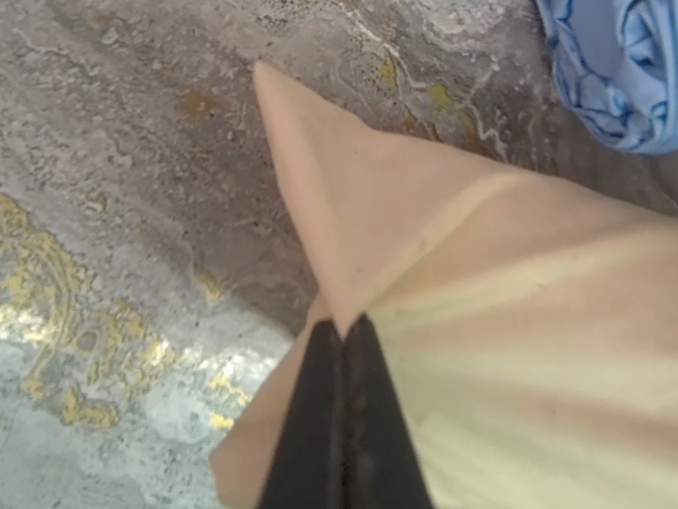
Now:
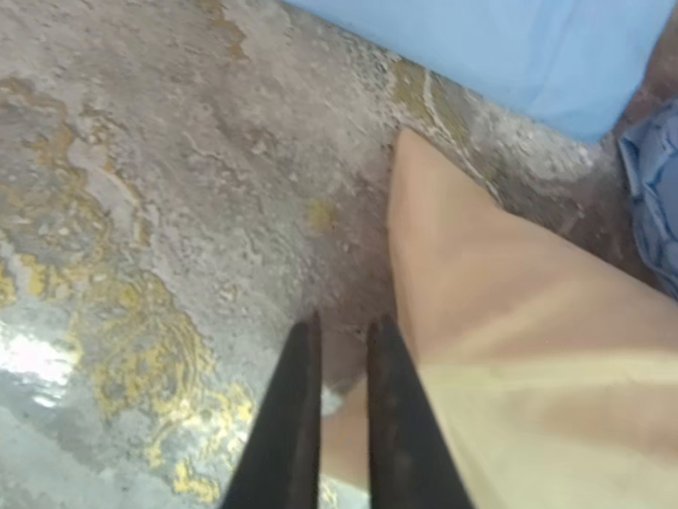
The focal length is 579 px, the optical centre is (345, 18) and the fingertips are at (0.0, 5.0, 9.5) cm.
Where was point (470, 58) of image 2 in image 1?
out of view
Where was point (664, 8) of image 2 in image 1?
out of view
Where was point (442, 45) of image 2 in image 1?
out of view
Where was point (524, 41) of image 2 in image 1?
out of view
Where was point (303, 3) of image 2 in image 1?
out of view
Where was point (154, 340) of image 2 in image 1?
[15, 265]
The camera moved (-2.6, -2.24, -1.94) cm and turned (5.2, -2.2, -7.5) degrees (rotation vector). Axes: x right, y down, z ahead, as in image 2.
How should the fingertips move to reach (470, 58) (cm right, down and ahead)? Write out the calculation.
Same point in image 1: out of view, so can't triangulate
Depth by eye ~ 15.1 cm
Right of the camera = (x - centre x) * depth / focal length = (470 - 345) * 15.1 / 579 = 3.3 cm
Down from the camera = (y - centre y) * depth / focal length = (58 - 18) * 15.1 / 579 = 1.0 cm
Offset = (right, down, depth) - fingertips = (3.3, 1.0, 15.1) - (0.0, 5.0, 9.5) = (3.3, -4.0, 5.6) cm
Between the fingers? no
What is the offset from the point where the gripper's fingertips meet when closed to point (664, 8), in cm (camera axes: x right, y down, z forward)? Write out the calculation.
Same point in image 1: out of view, so can't triangulate
Depth by eye ~ 15.3 cm
Right of the camera = (x - centre x) * depth / focal length = (664 - 345) * 15.3 / 579 = 8.4 cm
Down from the camera = (y - centre y) * depth / focal length = (8 - 18) * 15.3 / 579 = -0.3 cm
Offset = (right, down, depth) - fingertips = (8.4, -0.3, 15.3) - (0.0, 5.0, 9.5) = (8.4, -5.3, 5.8) cm
Between the fingers? no
